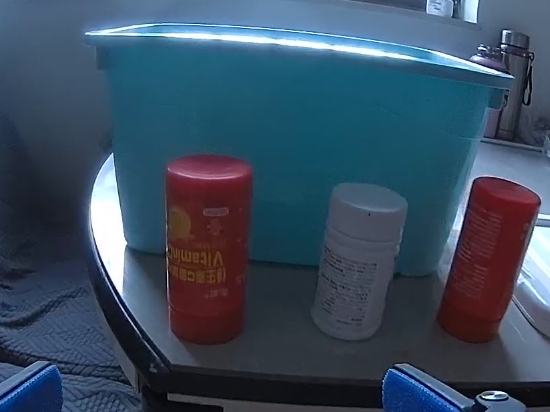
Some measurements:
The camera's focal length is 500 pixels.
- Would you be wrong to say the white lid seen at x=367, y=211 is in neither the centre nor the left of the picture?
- no
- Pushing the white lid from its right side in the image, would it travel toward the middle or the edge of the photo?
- the middle
